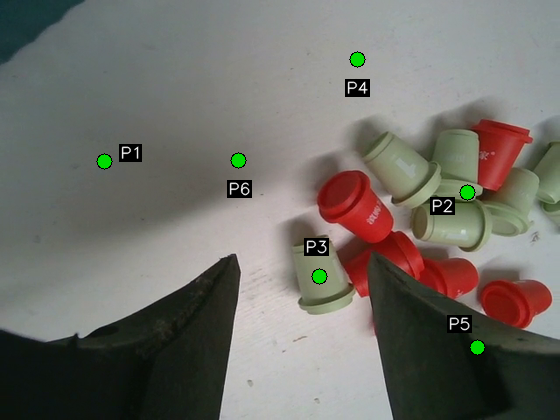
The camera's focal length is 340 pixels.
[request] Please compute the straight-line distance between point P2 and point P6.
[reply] about 14.4cm
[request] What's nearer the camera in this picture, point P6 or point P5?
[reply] point P5
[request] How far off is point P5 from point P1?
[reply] about 19.3cm
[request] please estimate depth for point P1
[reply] about 19.1cm
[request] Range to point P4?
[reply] about 21.6cm
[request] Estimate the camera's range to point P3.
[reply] about 20.4cm
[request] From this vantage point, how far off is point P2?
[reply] about 21.3cm
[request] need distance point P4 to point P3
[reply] about 13.8cm
